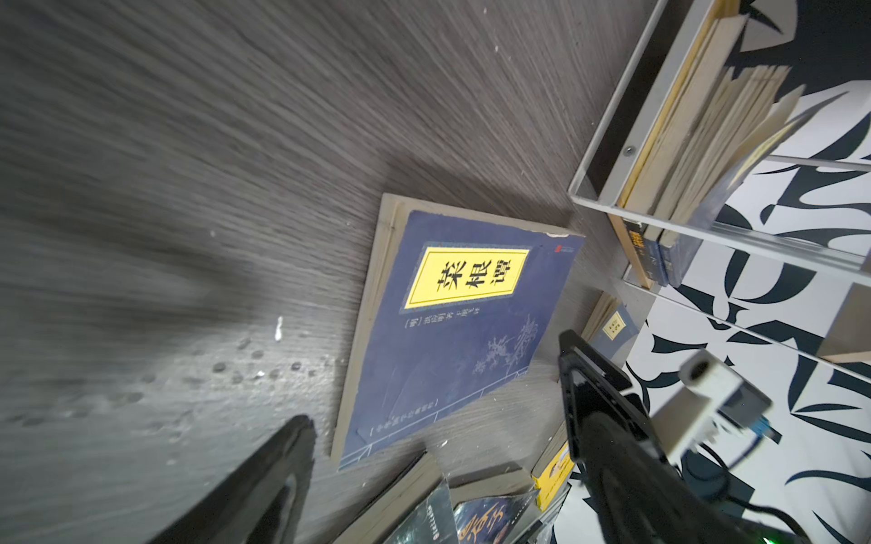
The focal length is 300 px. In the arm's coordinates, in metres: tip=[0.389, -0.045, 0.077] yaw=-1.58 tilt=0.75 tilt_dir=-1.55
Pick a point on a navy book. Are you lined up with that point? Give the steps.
Navy book: at (448, 330)
Where the gripper would land if lowered straight down: (344, 333)
Gap right in the image ≈ 0.055 m
Gap up in the image ≈ -0.021 m
Image right, in the arm's axes = (cos(yaw), sin(yaw)) = (cos(-1.58), sin(-1.58)) = (-0.009, -1.000)
Image up, in the arm's axes = (-sin(yaw), cos(yaw)) = (1.000, -0.009)
Move = gap right * image right + gap up * image up = 0.055 * (-0.009, -1.000) + (-0.021) * (1.000, -0.009) = (-0.021, -0.055) m
Goal = tip + move = (0.389, -0.045) + (-0.021, -0.055) = (0.368, -0.100) m
Length of the move = sqrt((-0.021)^2 + (-0.055)^2) = 0.059 m
Lined up (within 0.02 m)? 0.059 >= 0.02, so no
